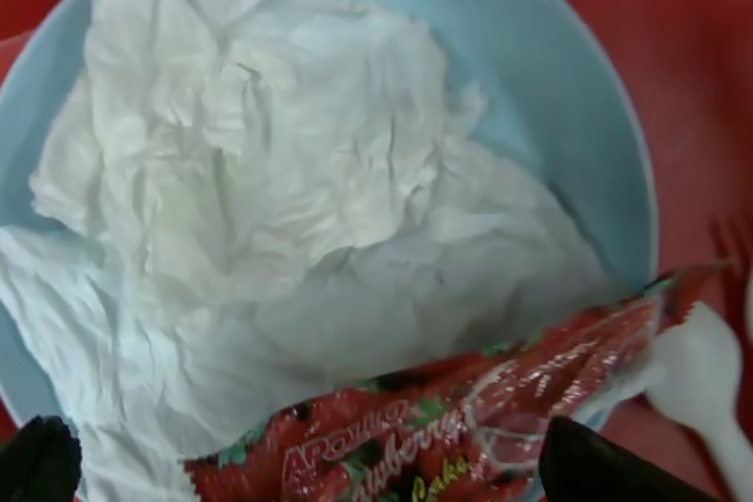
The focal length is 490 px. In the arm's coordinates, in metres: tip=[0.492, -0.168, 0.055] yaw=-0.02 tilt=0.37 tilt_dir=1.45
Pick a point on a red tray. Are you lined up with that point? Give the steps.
Red tray: pixel (699, 59)
Going straight down, the gripper lands at: (302, 400)
Gap right in the image ≈ 0.123 m
Gap up in the image ≈ 0.095 m
Image right, in the arm's axes = (cos(yaw), sin(yaw)) = (cos(-0.02), sin(-0.02)) = (1.000, -0.020)
Image up, in the arm's axes = (-sin(yaw), cos(yaw)) = (0.020, 1.000)
Move = gap right * image right + gap up * image up = 0.123 * (1.000, -0.020) + 0.095 * (0.020, 1.000) = (0.125, 0.093) m
Goal = tip + move = (0.492, -0.168) + (0.125, 0.093) = (0.617, -0.075) m
Distance to move = sqrt(0.125^2 + 0.093^2) = 0.156 m
Lined up (within 0.02 m)? 0.156 >= 0.02, so no
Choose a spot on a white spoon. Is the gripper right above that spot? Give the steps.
White spoon: pixel (695, 350)
Going straight down, the gripper lands at: (302, 400)
Gap right in the image ≈ 0.126 m
Gap up in the image ≈ 0.005 m
Image right, in the arm's axes = (cos(yaw), sin(yaw)) = (cos(-0.02), sin(-0.02)) = (1.000, -0.020)
Image up, in the arm's axes = (-sin(yaw), cos(yaw)) = (0.020, 1.000)
Move = gap right * image right + gap up * image up = 0.126 * (1.000, -0.020) + 0.005 * (0.020, 1.000) = (0.126, 0.002) m
Goal = tip + move = (0.492, -0.168) + (0.126, 0.002) = (0.618, -0.166) m
Distance to move = sqrt(0.126^2 + 0.002^2) = 0.126 m
Lined up (within 0.02 m)? 0.126 >= 0.02, so no
